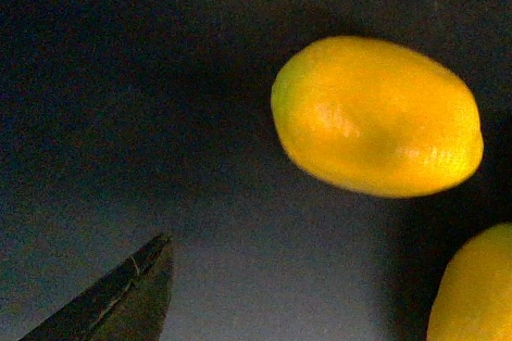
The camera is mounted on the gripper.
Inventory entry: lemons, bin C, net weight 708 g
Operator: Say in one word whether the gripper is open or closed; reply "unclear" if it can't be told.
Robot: Unclear
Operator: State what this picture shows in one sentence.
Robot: Two yellow, lemon-like fruits rest on a dark surface, with a dark, pointed object at the lower left edge.
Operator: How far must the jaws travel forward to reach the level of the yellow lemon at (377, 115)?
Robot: Approx. 52 mm
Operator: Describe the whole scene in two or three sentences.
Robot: A yellow, lemon-like fruit with a greenish end lies on a dark grey surface in the upper right. Another yellow fruit is partly cut off at the lower right edge, and a dark, pointed object pokes in from the lower left. The lighting is dim and the image is grainy.
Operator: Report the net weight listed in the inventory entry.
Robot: The listed net weight is 708 g.
